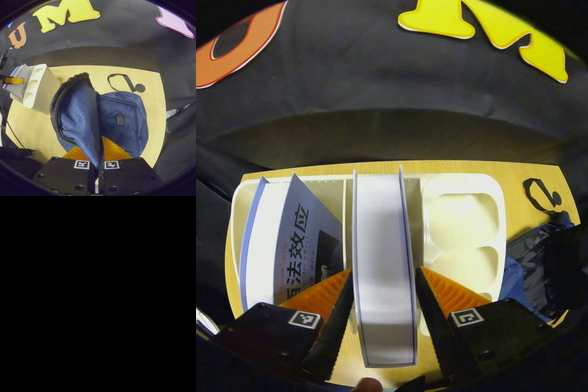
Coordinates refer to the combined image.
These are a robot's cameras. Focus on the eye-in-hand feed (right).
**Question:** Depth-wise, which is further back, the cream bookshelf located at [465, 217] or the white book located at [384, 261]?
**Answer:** The cream bookshelf.

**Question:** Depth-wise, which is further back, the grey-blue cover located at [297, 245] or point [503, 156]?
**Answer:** Point [503, 156].

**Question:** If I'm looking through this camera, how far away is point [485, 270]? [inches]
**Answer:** 6.2 in.

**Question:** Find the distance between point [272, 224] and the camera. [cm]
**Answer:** 9.2 cm.

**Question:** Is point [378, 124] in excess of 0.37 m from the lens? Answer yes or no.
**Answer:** No.

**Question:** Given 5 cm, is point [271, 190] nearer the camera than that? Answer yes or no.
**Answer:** No.

